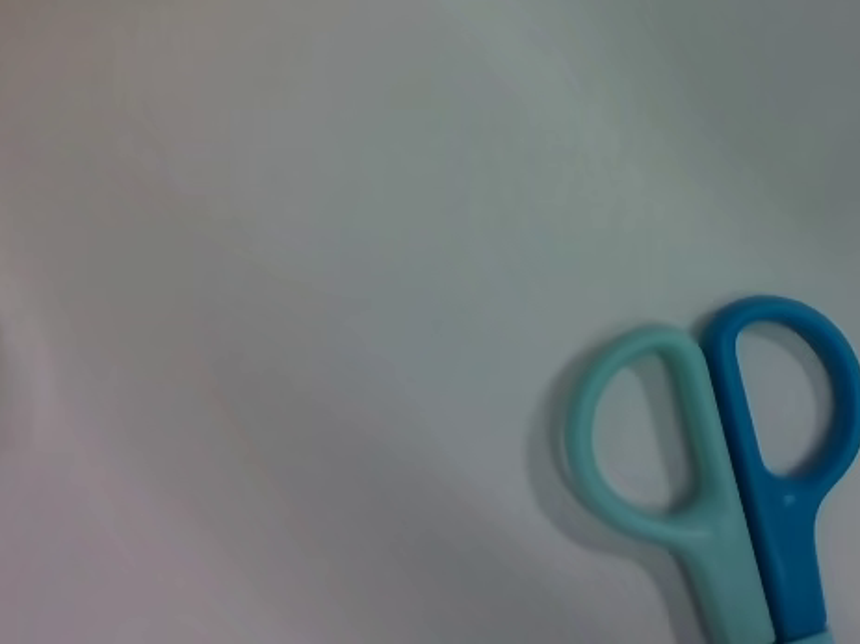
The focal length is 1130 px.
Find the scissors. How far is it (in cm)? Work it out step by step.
Location: (742, 537)
Edge pixels: (571, 470), (846, 470)
Size in the image = 846 - 571 = 275 px
Actual size ≈ 4.7 cm
Distance = focal length · actual size / size in the image = 1130 · 4.7 / 275 = 19.3 cm
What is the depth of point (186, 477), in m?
0.175
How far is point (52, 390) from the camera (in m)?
0.172
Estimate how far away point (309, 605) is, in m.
0.176
